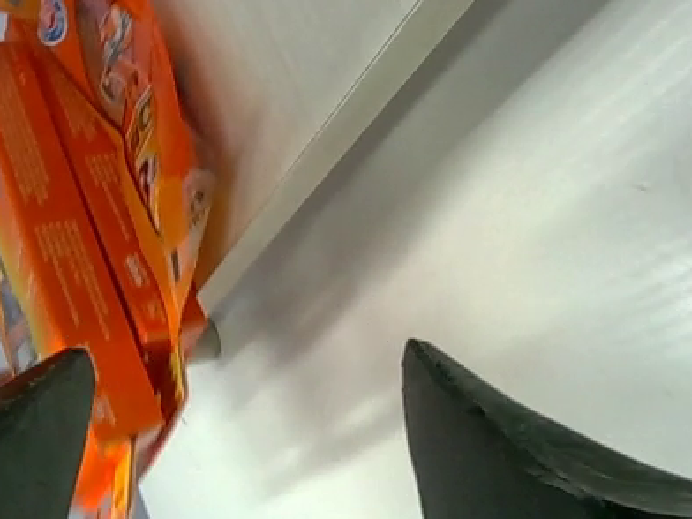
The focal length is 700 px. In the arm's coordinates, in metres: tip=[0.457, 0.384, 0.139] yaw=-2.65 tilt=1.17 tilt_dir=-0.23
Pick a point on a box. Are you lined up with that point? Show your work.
Box: pixel (45, 272)
Spot straight below the gripper: (565, 297)
Error right in the picture: about -0.116 m
Error up in the picture: about 0.000 m
Picture right, in the arm's axes = (cos(yaw), sin(yaw)) = (cos(-2.65), sin(-2.65)) = (-0.882, -0.472)
Picture up, in the arm's axes = (-sin(yaw), cos(yaw)) = (0.472, -0.882)
Move = error right * picture right + error up * picture up = -0.116 * (-0.882, -0.472) + 0.000 * (0.472, -0.882) = (0.102, 0.055) m
New position = tip + move = (0.457, 0.384) + (0.102, 0.055) = (0.559, 0.439) m
Distance to move = sqrt(0.102^2 + 0.055^2) = 0.116 m
Lined up (within 0.02 m)? 0.116 >= 0.02, so no
